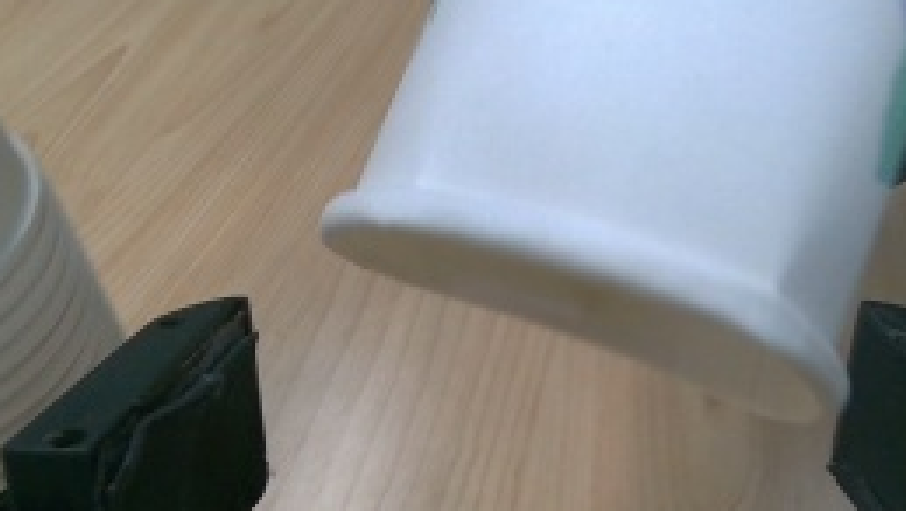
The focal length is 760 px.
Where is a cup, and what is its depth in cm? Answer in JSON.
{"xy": [645, 134], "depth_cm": 6.6}
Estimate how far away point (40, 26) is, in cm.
36.3
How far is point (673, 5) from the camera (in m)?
0.07
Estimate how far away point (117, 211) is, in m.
0.28
